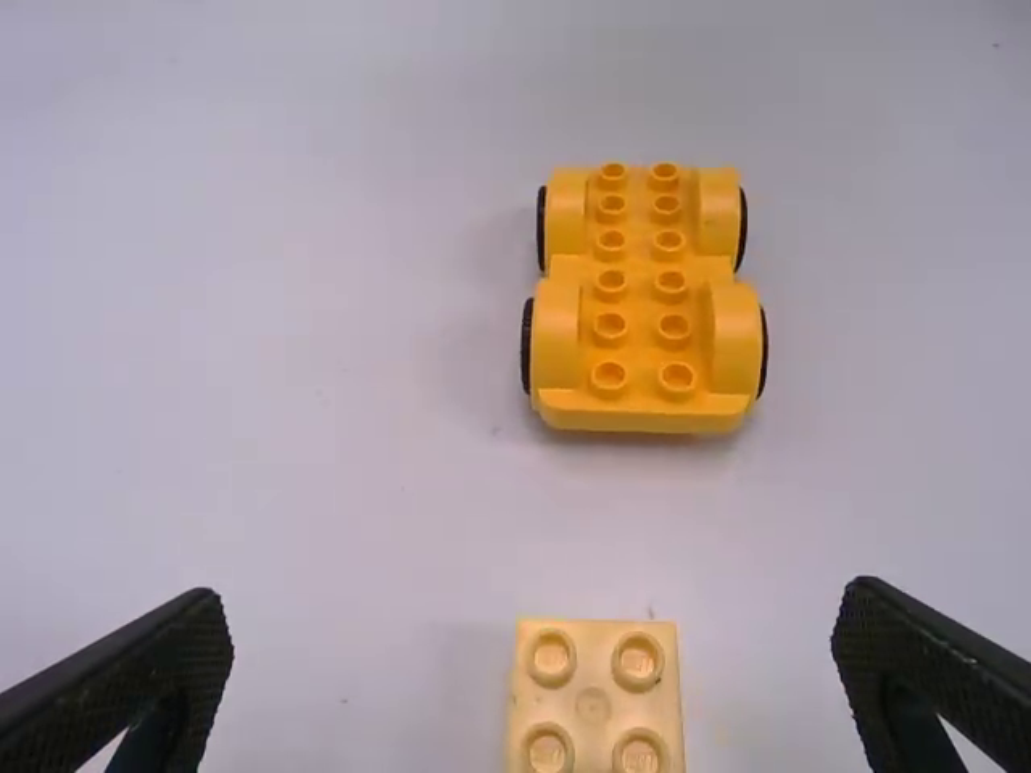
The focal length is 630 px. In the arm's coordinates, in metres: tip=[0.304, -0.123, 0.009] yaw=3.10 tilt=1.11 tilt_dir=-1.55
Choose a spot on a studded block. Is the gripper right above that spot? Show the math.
Studded block: pixel (595, 706)
Going straight down, the gripper lands at: (550, 666)
Gap right in the image ≈ 0.008 m
Gap up in the image ≈ -0.007 m
Image right, in the arm's axes = (cos(yaw), sin(yaw)) = (cos(3.10), sin(3.10)) = (-0.999, 0.042)
Image up, in the arm's axes = (-sin(yaw), cos(yaw)) = (-0.042, -0.999)
Move = gap right × image right + gap up × image up = 0.008 × (-0.999, 0.042) + (-0.007) × (-0.042, -0.999) = (-0.008, 0.007) m
New position = tip + move = (0.304, -0.123) + (-0.008, 0.007) = (0.296, -0.116) m
Distance to move = √((-0.008)² + 0.007²) = 0.011 m
Lined up (within 0.02 m)? 0.011 < 0.02, so yes
